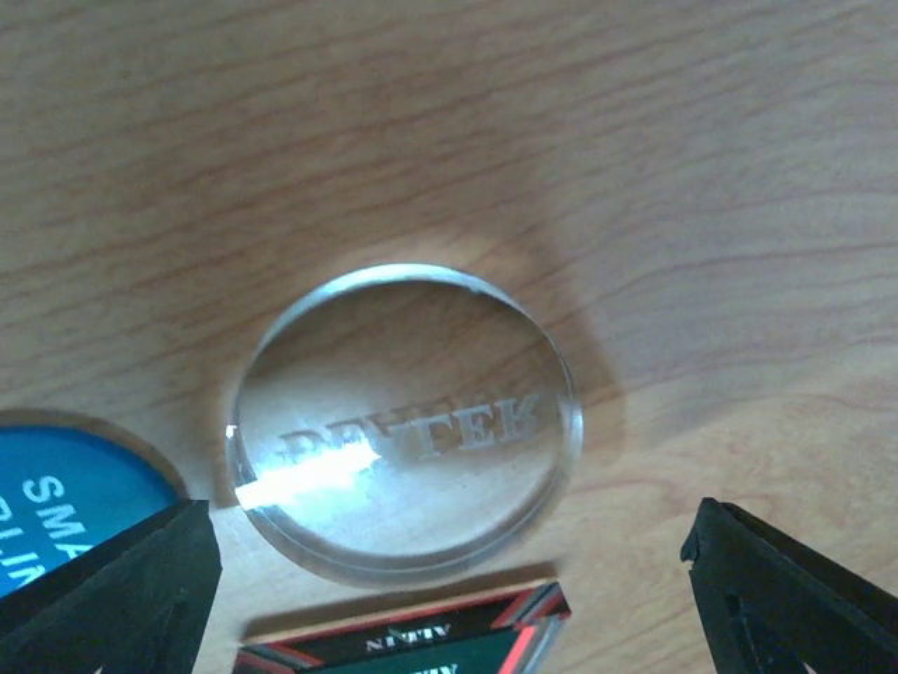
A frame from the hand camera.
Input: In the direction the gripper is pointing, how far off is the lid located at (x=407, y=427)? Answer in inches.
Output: roughly 0.5 in
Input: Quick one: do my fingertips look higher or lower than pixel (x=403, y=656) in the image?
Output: higher
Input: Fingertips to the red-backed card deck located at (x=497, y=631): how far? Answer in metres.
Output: roughly 0.036 m
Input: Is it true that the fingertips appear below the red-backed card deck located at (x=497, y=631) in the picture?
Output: no
